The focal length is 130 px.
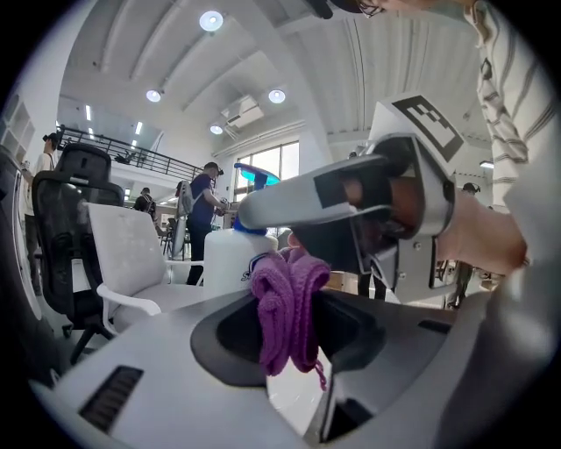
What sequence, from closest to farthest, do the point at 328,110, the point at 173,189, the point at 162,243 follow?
the point at 328,110
the point at 162,243
the point at 173,189

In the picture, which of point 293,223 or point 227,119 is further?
point 227,119

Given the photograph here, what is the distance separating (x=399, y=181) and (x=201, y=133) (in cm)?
733.4

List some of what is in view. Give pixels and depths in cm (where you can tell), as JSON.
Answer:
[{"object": "cloth", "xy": [288, 307], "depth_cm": 7.3}, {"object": "soap dispenser", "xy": [226, 264]}]

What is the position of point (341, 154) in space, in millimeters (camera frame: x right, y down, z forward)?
(1389, -1642, 2788)

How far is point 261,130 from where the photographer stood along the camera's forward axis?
4575 millimetres

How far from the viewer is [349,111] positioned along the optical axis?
1516 mm

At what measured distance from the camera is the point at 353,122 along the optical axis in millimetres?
1716

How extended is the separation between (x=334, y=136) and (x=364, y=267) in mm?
2718

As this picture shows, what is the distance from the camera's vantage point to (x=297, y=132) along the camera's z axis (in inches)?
173.76

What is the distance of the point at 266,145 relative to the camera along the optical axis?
5.121 meters

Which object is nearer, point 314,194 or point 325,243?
point 314,194

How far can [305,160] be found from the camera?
169.51 inches

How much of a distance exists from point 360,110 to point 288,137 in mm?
3662

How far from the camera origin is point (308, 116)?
1.476 meters

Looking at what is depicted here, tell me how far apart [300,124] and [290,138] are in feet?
2.551

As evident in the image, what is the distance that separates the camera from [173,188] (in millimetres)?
4307

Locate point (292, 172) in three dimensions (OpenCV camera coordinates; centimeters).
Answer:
(36.6, -196.6, 483.8)
